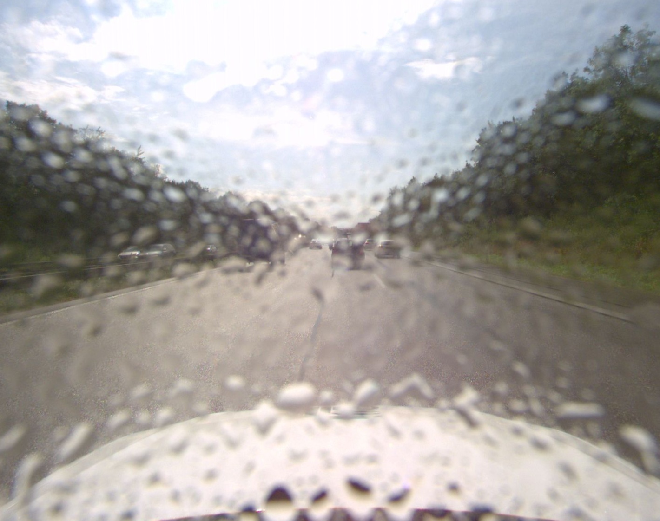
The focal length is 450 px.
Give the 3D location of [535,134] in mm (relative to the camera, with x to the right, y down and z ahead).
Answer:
(18017, -10893, 38685)

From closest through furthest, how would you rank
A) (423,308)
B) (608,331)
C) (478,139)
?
(608,331), (423,308), (478,139)

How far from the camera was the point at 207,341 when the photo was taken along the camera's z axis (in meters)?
6.80

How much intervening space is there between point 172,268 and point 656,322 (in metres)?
18.2

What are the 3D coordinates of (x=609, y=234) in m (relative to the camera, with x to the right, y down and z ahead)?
(13.44, -1.27, 21.41)

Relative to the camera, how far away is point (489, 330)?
7280 millimetres

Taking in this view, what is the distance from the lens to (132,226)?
74143mm

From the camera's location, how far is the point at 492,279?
1561 cm

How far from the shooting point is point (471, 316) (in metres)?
8.50

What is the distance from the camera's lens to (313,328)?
24.9 ft

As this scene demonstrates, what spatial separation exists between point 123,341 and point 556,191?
32.7 meters

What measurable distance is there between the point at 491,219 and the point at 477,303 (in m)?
38.1

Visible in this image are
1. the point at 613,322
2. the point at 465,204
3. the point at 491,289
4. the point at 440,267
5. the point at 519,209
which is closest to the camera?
the point at 613,322

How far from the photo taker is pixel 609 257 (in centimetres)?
1932

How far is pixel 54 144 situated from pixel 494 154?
2127 inches

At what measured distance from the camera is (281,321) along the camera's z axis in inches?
329

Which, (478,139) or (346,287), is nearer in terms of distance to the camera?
(346,287)

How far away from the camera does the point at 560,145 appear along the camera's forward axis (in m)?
29.8

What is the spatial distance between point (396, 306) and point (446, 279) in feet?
21.8

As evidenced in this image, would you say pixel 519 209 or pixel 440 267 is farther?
pixel 519 209

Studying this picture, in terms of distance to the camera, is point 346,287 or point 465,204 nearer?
point 346,287

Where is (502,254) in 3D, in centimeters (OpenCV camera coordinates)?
(1227, -47, 3180)

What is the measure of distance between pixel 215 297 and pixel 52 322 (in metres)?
4.00
